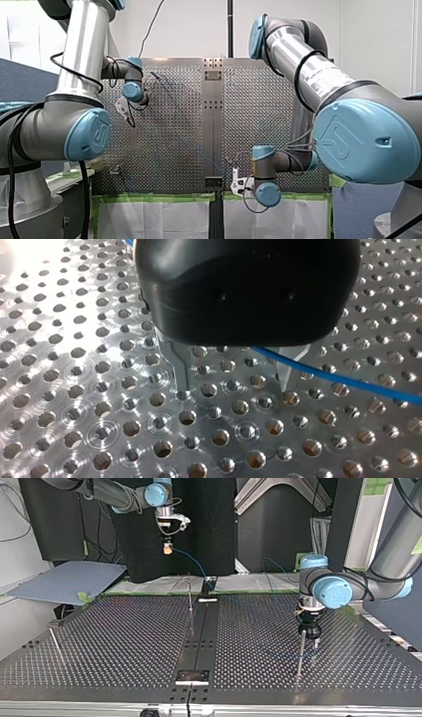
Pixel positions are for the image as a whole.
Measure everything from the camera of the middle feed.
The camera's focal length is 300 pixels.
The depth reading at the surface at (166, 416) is 158 mm.
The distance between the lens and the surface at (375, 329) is 195 mm.
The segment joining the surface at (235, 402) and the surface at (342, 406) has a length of 57 mm.
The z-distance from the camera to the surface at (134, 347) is 186 mm.
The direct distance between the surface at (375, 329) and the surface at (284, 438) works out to 101 mm.
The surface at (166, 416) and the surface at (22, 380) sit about 87 mm from each other.
